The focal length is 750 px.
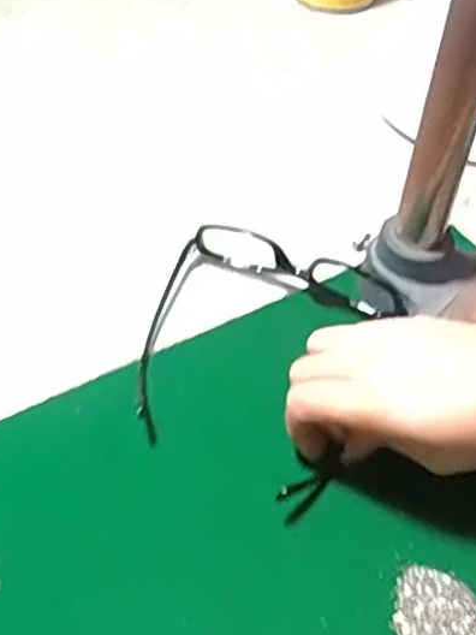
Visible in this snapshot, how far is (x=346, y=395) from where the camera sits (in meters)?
0.346

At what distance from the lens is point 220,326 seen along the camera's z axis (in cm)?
45.4

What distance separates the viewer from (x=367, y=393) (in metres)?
0.340

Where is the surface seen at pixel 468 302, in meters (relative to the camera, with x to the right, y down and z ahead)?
(0.131, -0.009, 0.428)

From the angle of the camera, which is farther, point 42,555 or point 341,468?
point 341,468

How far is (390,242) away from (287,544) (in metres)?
0.183

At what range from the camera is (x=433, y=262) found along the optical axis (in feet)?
1.420

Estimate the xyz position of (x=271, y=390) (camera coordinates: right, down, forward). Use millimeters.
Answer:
(18, 40, 422)

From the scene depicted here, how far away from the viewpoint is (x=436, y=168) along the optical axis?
396 mm

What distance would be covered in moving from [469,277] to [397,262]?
4.2cm

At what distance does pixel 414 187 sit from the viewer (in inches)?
16.19

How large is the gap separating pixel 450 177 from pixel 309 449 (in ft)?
0.527

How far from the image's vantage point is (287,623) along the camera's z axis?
334 millimetres

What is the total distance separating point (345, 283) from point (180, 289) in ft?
0.337

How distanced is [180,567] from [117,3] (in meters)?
0.626

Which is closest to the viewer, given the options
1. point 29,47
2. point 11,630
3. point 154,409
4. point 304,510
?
point 11,630

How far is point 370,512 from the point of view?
0.372 m

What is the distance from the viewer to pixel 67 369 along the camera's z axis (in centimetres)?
43.3

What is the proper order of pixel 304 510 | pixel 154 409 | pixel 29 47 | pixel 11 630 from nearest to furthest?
1. pixel 11 630
2. pixel 304 510
3. pixel 154 409
4. pixel 29 47

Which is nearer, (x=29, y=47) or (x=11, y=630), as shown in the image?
(x=11, y=630)

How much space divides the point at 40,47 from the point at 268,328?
1.435ft

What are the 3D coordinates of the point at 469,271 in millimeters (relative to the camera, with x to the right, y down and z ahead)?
(135, -27, 439)

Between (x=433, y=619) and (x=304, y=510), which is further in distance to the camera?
(x=304, y=510)
